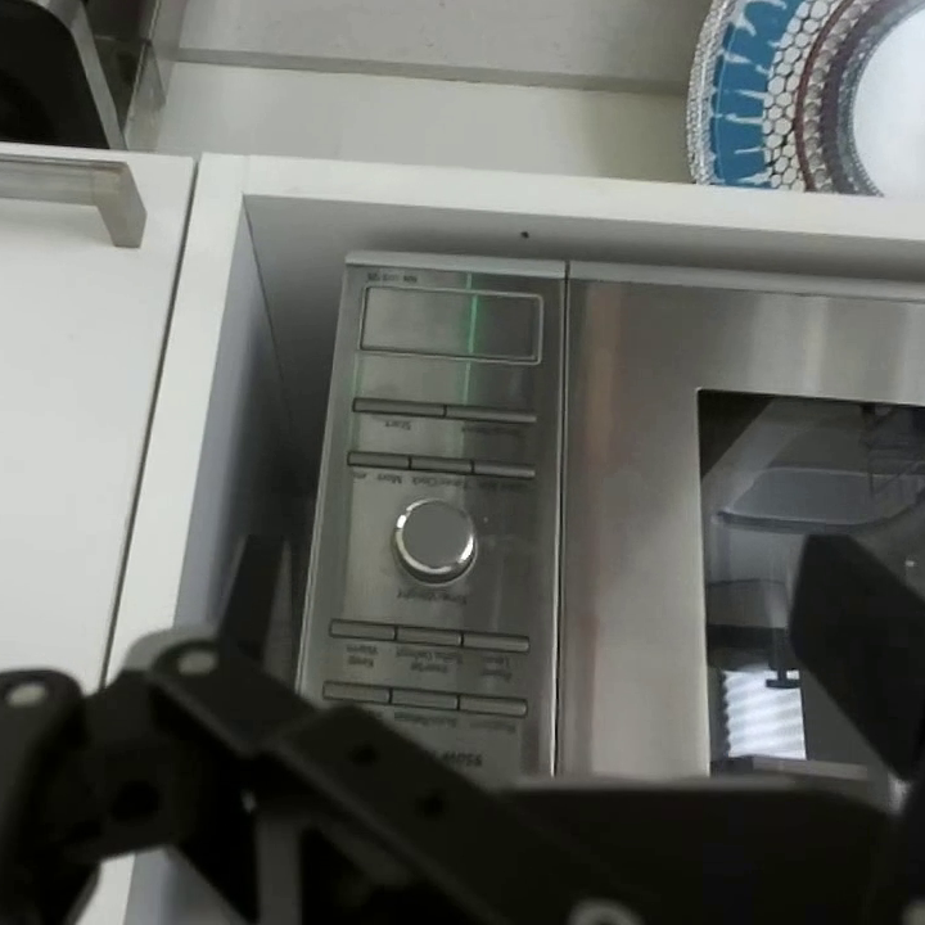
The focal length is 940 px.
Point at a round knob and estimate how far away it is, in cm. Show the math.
Pixel: (436, 544)
Edges: (427, 500), (443, 581)
Size in pixels = √((443 − 427)² + (581 − 500)²) = 83 px
Real size ≈ 2.8 cm
Distance from the camera = focal length × real size / size in pixels = 940 × 2.8 / 83 = 31.7 cm
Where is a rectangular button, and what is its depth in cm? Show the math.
Pixel: (475, 704)
Edges: (459, 703), (526, 709)
Size in pixels = √((526 − 459)² + (709 − 703)²) = 67 px
Real size ≈ 2.2 cm
Distance from the camera = focal length × real size / size in pixels = 940 × 2.2 / 67 = 30.9 cm
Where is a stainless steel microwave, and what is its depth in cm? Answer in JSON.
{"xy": [607, 425], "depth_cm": 34.2}
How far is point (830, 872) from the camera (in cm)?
8.5
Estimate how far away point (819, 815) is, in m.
0.093
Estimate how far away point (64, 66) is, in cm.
55.5
